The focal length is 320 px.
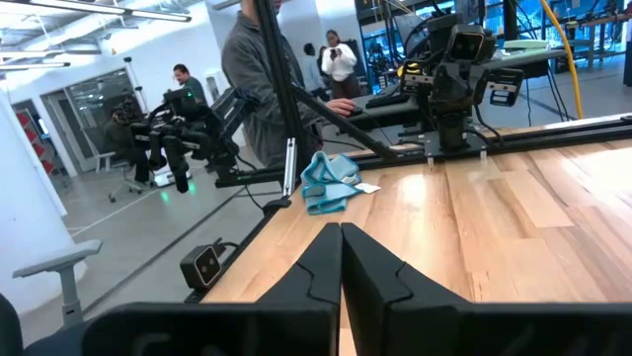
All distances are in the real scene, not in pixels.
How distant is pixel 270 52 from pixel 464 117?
0.45 m

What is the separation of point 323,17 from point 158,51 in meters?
2.59

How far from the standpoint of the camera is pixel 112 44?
4.83 metres

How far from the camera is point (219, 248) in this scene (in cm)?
49.3

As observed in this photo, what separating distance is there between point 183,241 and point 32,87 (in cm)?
425.0

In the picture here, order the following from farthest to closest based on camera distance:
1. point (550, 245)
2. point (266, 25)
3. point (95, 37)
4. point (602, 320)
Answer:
point (95, 37) → point (266, 25) → point (550, 245) → point (602, 320)

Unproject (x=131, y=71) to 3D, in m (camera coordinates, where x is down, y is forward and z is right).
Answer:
(-1.670, 4.902, -2.803)

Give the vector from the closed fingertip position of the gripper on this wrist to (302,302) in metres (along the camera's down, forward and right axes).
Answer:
(0.004, -0.051, -0.013)

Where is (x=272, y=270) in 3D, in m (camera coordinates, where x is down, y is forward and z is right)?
(0.130, 0.461, -0.060)

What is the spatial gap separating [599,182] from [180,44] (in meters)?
5.54

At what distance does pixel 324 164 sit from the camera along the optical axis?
0.72 m

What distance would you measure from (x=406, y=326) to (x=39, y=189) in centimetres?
313.4

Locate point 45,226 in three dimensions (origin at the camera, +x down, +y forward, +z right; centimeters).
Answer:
(35.0, 237.6, -200.6)

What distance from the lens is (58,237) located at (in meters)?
2.46

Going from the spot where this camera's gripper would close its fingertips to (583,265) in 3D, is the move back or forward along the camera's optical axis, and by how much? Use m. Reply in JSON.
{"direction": "forward", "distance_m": 0.225}

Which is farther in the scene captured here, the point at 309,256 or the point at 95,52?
the point at 95,52

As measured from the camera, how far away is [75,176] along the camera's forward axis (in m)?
5.19

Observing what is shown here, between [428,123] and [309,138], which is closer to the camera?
[309,138]

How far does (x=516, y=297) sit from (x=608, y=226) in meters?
0.18

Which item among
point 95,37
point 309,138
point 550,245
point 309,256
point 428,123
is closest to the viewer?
point 309,256

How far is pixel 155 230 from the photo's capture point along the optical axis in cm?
301.3

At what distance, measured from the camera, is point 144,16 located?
15.704ft

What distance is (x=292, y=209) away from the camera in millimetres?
655

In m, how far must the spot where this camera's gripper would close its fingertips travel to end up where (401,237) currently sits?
0.38

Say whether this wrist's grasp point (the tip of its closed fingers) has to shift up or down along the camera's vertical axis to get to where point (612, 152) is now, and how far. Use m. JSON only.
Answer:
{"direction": "up", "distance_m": 0.067}

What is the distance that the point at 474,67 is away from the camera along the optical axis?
50.8 centimetres

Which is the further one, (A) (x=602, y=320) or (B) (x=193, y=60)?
(B) (x=193, y=60)
